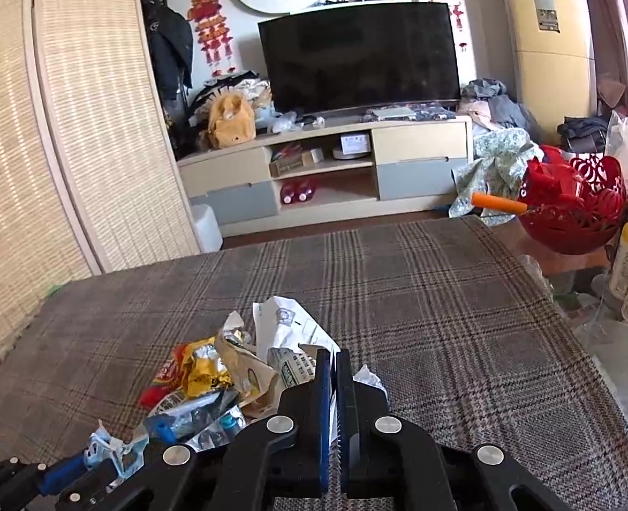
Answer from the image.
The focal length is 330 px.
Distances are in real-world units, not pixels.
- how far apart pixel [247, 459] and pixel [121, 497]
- 3.1 centimeters.
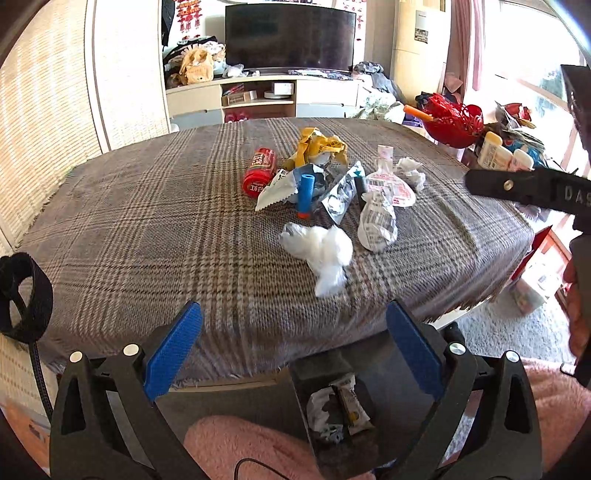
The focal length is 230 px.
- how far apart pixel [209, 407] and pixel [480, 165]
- 86.6 centimeters.
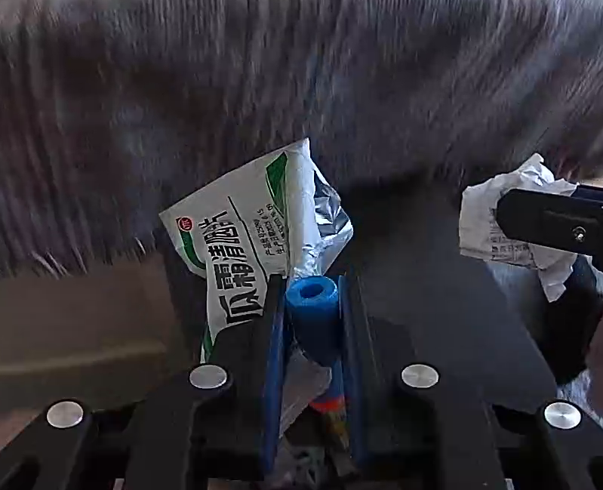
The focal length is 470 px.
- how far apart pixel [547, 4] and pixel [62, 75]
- 23.5 centimeters.
